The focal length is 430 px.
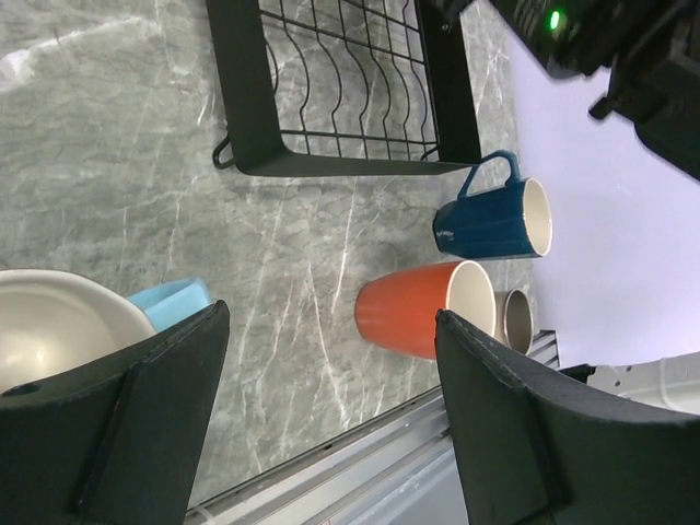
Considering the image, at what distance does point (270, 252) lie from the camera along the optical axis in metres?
0.33

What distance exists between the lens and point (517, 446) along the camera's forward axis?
0.08 metres

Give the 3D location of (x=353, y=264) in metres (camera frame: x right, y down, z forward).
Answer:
(0.005, -0.001, 0.398)

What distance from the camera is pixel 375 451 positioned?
39.7cm

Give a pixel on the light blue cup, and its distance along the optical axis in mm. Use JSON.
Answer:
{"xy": [168, 302], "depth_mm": 166}

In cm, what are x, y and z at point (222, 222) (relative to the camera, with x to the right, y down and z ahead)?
(-8.8, -3.0, 30.0)

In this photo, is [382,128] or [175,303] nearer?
[175,303]

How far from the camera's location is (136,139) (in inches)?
10.27

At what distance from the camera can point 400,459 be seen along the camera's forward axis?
1.385ft

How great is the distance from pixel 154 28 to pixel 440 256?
0.36 metres

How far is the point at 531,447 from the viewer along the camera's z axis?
0.231 ft

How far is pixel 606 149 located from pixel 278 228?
0.64 m

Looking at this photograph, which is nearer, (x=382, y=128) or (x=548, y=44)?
(x=548, y=44)

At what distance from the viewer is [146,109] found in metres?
0.27

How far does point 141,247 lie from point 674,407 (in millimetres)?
461

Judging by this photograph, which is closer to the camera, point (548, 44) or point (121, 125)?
point (548, 44)

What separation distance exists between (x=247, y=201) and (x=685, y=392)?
410mm

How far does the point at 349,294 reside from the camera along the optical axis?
390 millimetres
